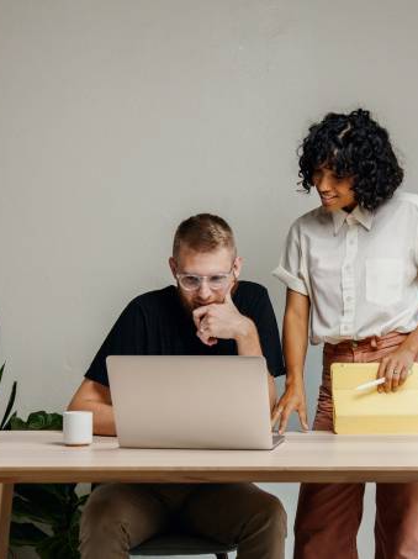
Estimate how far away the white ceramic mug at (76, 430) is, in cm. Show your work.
Edge pixels: (77, 410), (77, 446)
Real size ≈ 9.0 cm
Size in pixels = 446 - 410 = 36 px
Focal length ≈ 890 px
Distance = focal length · real size / size in pixels = 890 · 9.0 / 36 = 222.5 cm
